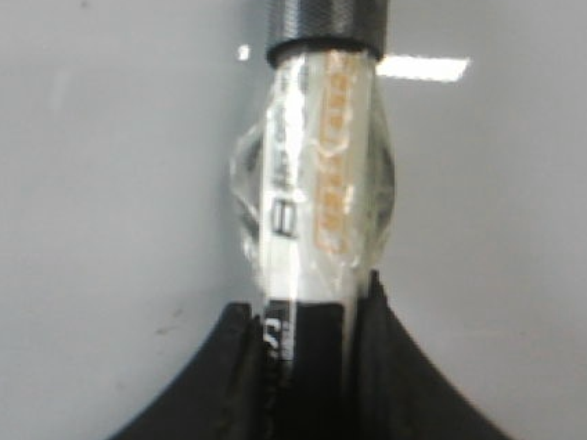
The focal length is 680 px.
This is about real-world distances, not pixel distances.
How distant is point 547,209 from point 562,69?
2.9 cm

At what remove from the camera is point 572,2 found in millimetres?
134

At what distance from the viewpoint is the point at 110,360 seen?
0.437ft

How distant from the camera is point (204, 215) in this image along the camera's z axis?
131mm

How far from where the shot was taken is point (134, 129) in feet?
0.415

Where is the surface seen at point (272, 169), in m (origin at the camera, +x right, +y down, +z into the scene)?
(-0.004, -0.008, 0.113)

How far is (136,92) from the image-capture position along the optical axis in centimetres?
12.5

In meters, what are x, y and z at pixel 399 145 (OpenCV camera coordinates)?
(0.021, -0.015, 0.134)

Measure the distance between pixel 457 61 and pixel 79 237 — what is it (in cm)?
8.0

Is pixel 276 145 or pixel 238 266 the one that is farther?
pixel 238 266

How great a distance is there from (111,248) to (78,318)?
1.5cm

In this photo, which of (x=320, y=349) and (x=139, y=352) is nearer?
(x=320, y=349)

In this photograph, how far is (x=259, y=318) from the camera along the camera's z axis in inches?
4.48

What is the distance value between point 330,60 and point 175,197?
0.041 metres

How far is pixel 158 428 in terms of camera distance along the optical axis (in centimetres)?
8.0

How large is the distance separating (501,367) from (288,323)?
0.061 metres

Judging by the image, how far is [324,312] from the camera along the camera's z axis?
107mm

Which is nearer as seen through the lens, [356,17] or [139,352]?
[356,17]

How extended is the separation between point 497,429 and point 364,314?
3.4 centimetres

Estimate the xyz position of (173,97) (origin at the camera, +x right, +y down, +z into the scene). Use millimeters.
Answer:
(-22, -23, 127)

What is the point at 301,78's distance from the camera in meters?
0.111
